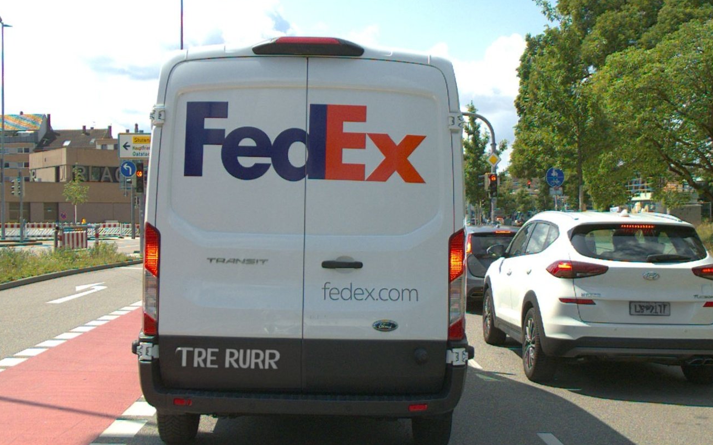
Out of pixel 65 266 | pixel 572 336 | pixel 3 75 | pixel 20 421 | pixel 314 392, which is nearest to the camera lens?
pixel 314 392

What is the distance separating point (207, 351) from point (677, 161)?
29.8 metres

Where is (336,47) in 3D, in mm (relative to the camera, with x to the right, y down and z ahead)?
(-116, -981, 5227)

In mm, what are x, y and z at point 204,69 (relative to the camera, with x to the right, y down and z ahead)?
(-897, -864, 5234)

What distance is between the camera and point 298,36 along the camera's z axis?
204 inches

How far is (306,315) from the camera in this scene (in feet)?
16.8

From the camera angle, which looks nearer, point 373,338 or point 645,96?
point 373,338

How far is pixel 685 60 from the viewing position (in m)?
30.0

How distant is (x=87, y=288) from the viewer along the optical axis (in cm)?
1846

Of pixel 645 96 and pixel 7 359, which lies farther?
pixel 645 96

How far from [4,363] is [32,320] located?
154 inches

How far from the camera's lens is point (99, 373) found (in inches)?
343

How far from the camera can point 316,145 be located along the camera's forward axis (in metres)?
5.18

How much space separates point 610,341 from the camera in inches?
320

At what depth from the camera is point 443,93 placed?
5273mm

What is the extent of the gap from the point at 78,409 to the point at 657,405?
4857mm

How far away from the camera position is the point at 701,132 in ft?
109

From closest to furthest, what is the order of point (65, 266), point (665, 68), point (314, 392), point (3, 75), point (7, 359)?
1. point (314, 392)
2. point (7, 359)
3. point (65, 266)
4. point (665, 68)
5. point (3, 75)

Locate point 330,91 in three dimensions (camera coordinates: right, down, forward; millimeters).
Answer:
(-153, -732, 5187)

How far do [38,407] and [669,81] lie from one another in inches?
1223

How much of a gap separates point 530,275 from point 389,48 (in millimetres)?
4776

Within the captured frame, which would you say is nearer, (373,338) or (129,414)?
(373,338)

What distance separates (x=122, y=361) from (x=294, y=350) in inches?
198
